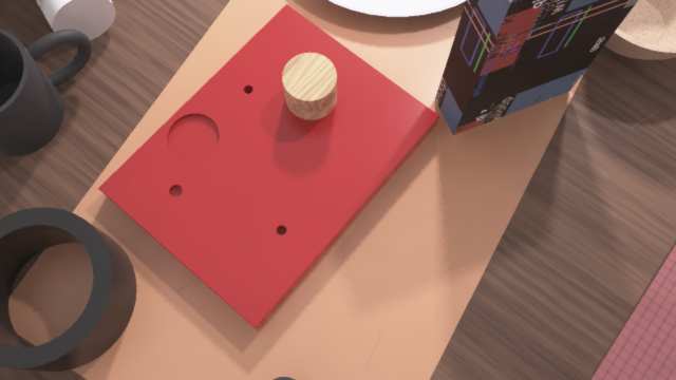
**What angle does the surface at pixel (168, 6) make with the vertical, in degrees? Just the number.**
90

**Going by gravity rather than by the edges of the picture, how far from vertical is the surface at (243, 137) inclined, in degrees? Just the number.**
90

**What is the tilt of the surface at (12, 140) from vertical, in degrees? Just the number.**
4

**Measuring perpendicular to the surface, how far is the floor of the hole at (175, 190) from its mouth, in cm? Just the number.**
0.5

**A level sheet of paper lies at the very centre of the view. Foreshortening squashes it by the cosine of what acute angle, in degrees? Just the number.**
19

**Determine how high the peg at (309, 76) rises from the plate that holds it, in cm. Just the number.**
3.0

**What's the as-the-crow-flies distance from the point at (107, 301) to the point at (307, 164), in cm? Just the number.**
15.9

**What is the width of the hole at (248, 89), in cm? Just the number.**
0.7

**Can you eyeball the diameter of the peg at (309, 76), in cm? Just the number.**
3.8

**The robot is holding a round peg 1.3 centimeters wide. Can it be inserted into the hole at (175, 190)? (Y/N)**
N

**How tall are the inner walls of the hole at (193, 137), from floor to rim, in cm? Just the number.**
0.4

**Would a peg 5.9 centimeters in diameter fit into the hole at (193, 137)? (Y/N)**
N

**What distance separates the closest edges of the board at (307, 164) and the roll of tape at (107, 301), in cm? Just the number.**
1.9

